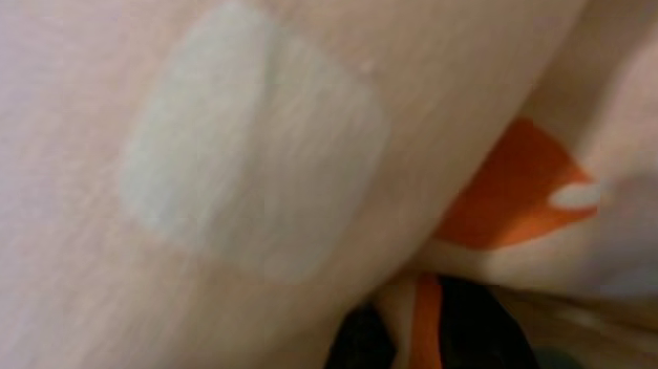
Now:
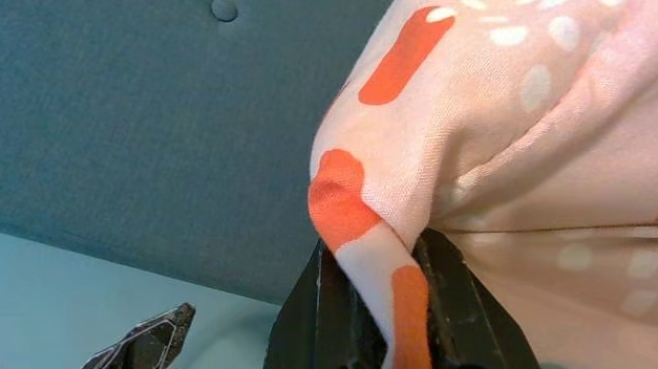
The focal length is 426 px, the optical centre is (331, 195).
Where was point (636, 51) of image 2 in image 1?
out of view
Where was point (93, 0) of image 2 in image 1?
out of view
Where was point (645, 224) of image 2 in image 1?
out of view
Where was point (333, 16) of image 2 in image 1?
out of view
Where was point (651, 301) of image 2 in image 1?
out of view
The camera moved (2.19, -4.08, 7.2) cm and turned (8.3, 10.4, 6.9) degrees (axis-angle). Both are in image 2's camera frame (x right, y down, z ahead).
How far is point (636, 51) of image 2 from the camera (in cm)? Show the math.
In image 1: out of view, so can't triangulate
Depth by eye ~ 8.6 cm
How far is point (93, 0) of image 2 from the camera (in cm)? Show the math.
In image 1: out of view, so can't triangulate
Depth by eye ~ 31.3 cm
